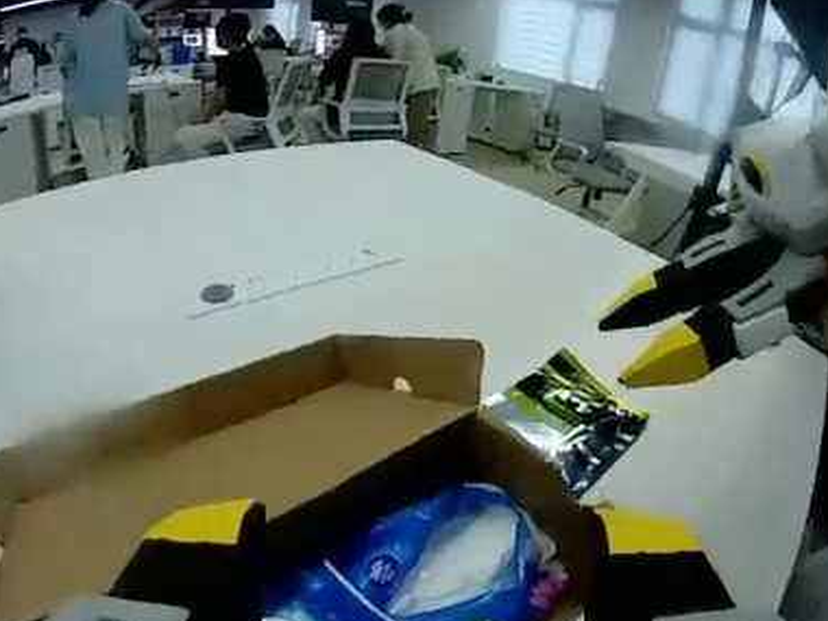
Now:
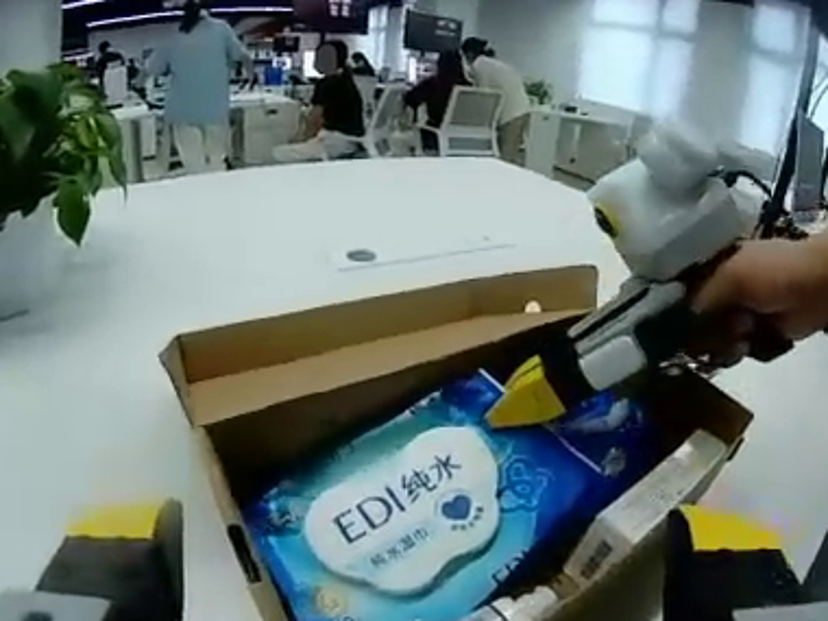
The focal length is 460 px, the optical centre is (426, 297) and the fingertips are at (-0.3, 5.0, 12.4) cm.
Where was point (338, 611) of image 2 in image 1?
out of view
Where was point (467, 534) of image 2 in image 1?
out of view
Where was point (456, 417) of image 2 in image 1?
[281, 608]
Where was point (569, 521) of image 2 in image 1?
out of view
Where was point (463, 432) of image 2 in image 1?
out of view
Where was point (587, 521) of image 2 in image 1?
out of view
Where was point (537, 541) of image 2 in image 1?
out of view
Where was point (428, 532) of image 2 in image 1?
out of view
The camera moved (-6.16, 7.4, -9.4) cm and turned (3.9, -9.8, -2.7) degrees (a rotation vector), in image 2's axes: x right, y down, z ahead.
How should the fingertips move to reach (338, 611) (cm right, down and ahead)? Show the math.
Match in image 1: out of view, so can't triangulate
Estimated depth: about 17.9 cm
Right of the camera: about -4.2 cm
Down from the camera: about 14.9 cm
From the fingertips = (right, down, depth) - fingertips = (-4.2, 14.9, 17.9) - (-0.3, 5.0, 12.4) = (-3.9, 9.9, 5.5) cm
If I closed now, would that point be between the fingertips? no
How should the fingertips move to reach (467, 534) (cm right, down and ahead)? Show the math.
Match in image 1: out of view, so can't triangulate
Estimated depth: about 21.5 cm
Right of the camera: about 2.1 cm
Down from the camera: about 12.3 cm
From the fingertips = (right, down, depth) - fingertips = (2.1, 12.3, 21.5) - (-0.3, 5.0, 12.4) = (2.4, 7.3, 9.1) cm
If I closed now, would that point be between the fingertips? no
